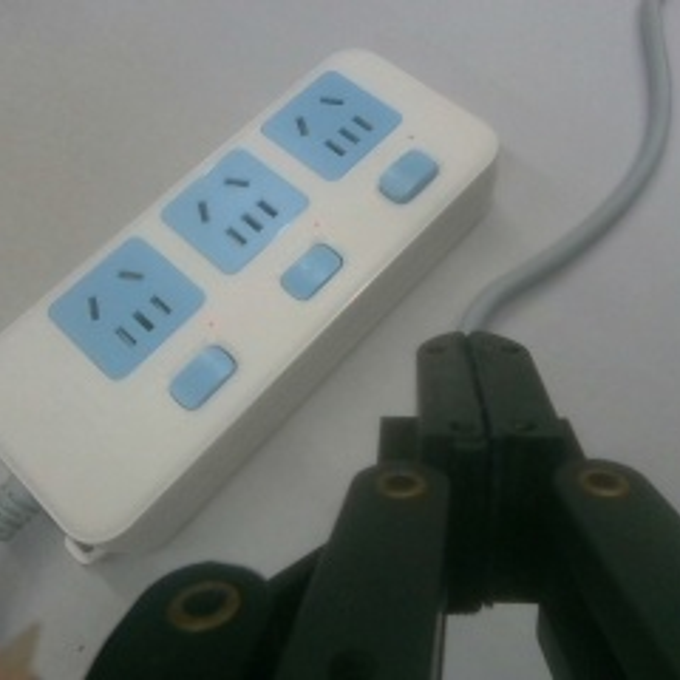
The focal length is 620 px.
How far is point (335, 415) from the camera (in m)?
0.189
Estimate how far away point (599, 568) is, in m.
0.061
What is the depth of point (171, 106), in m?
0.239
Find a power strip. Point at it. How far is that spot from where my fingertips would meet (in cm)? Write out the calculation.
Where the fingertips would meet: pixel (461, 375), depth ≈ 11.2 cm
Power strip: pixel (131, 389), depth ≈ 16.3 cm
Forward = object depth - fingertip depth = 16.3 - 11.2 = 5.1 cm
Right of the fingertips ≈ -8.3 cm
Down from the fingertips ≈ 0.7 cm
Total distance = √(forward² + right² + down²) = √(5.1² + (-8.3)² + 0.7²) = 9.8 cm
